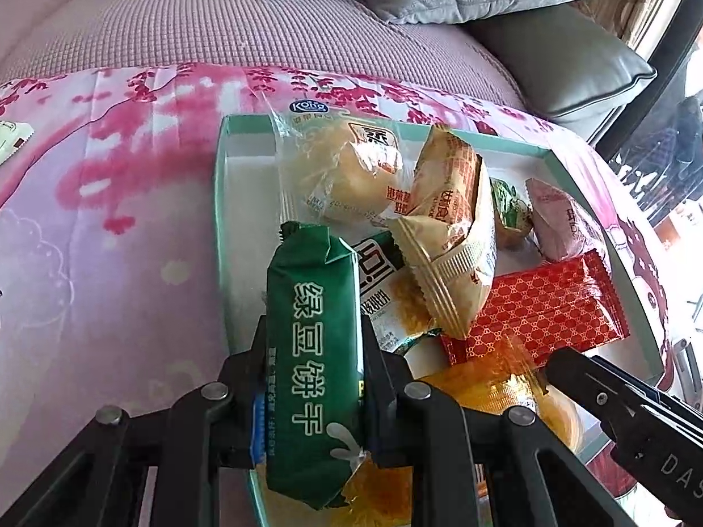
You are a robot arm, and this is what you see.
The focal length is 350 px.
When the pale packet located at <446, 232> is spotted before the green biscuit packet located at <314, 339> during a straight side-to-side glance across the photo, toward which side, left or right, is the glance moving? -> left
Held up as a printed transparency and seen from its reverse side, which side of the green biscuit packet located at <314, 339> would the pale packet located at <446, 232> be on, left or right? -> left
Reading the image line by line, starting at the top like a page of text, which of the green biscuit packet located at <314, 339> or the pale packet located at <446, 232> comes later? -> the green biscuit packet
